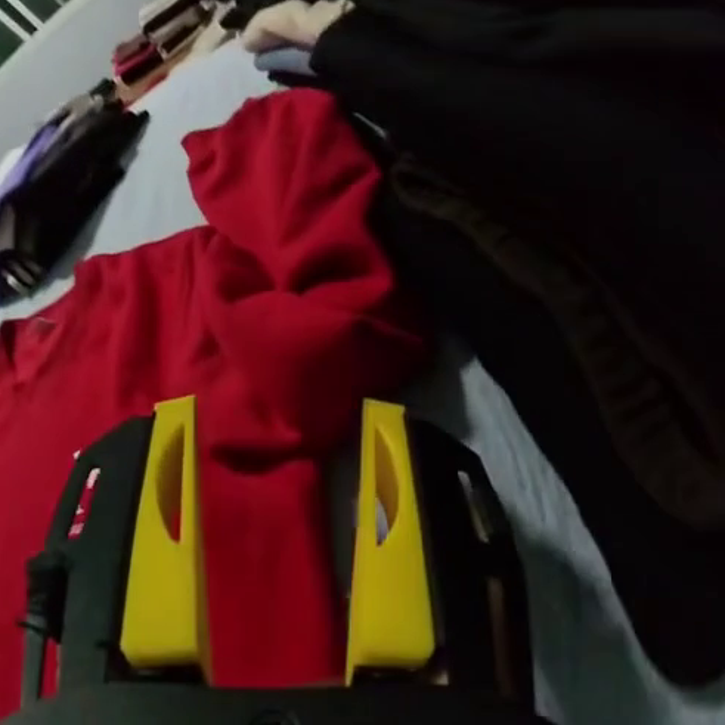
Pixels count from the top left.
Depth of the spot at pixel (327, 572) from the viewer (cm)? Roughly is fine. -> 22 centimetres
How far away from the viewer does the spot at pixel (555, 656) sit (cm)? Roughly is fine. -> 18 centimetres
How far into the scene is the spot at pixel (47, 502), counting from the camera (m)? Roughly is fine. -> 0.31 metres
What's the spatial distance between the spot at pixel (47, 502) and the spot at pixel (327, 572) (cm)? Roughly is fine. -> 31 centimetres
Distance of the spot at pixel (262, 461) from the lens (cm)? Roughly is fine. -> 24 centimetres
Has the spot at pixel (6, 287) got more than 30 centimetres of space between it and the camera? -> Yes
